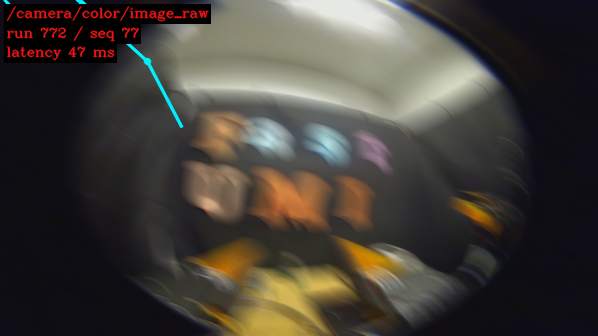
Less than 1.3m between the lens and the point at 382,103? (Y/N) N
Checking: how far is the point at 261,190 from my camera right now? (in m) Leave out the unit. 0.746
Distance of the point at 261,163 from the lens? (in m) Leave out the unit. 0.784
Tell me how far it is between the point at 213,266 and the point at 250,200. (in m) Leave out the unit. 0.671
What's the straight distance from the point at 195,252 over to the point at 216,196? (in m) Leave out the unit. 0.436
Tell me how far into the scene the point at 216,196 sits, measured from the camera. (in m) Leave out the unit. 0.676
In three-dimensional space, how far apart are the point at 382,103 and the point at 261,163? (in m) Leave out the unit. 2.565
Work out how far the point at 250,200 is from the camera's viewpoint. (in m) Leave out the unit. 0.716
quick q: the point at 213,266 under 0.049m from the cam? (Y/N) N
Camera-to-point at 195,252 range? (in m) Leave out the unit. 0.561
